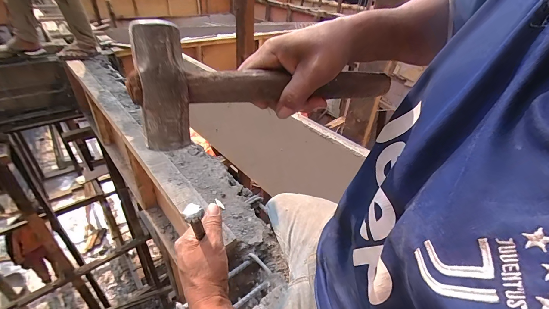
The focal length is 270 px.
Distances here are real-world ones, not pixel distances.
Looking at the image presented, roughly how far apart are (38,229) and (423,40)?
2.567 metres

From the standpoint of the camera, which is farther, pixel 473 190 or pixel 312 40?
pixel 312 40

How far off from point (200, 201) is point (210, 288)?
0.406 meters

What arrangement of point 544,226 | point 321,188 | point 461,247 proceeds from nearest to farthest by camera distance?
point 544,226, point 461,247, point 321,188

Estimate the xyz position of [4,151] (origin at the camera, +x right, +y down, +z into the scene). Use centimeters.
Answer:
(-146.9, -1.6, 145.6)

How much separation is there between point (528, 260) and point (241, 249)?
0.561m

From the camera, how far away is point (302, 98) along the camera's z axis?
0.885 ft

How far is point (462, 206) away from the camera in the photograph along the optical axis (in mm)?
158

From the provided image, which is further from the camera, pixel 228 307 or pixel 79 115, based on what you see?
pixel 79 115

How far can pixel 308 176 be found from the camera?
1059 mm

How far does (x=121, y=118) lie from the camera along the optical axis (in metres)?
1.008

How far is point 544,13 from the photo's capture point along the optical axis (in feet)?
0.501

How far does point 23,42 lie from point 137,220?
1.411 metres

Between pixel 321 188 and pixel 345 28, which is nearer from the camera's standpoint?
pixel 345 28

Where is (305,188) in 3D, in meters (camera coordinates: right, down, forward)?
(0.126, 0.138, 1.095)

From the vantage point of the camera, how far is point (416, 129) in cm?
24.3

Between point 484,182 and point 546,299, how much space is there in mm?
57

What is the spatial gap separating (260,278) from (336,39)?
1.741ft

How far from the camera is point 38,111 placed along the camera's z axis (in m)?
1.626

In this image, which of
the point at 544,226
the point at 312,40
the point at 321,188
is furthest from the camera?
the point at 321,188

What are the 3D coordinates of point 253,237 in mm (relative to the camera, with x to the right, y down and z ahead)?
(-50, 197, 635)

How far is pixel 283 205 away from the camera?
69.2 centimetres

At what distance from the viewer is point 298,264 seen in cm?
50.0
